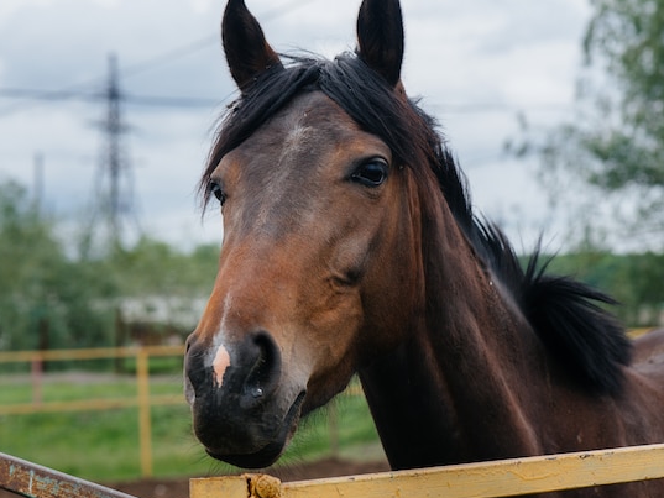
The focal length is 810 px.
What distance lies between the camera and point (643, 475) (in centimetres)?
194

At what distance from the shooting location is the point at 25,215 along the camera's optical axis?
83.9 ft

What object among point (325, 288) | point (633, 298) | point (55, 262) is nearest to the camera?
point (325, 288)

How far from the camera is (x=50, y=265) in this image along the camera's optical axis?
2371 cm

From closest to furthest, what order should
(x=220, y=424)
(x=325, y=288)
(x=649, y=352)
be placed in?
(x=220, y=424) → (x=325, y=288) → (x=649, y=352)

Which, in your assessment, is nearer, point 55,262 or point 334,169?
point 334,169

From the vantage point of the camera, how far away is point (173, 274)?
2477 cm

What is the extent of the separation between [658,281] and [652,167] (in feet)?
7.51

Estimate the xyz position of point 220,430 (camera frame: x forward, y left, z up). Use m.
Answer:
(1.69, 0.23, -0.38)

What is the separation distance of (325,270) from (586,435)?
46.7 inches

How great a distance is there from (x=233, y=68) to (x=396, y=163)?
656 millimetres

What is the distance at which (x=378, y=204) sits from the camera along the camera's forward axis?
85.2 inches

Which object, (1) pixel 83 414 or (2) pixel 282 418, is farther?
(1) pixel 83 414

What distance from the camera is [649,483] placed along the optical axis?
257 centimetres

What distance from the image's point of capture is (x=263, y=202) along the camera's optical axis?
2.02 metres

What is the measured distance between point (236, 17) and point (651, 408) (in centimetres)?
197

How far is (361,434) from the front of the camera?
12686mm

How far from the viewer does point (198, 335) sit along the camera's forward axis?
1.77m

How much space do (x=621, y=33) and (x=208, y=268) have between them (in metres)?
14.4

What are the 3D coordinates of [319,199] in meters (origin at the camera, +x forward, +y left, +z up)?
(2.04, 0.03, 0.12)

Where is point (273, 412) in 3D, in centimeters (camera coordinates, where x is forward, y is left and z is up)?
(175, 12, -35)

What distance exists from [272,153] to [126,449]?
36.7 feet

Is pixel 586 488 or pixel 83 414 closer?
pixel 586 488
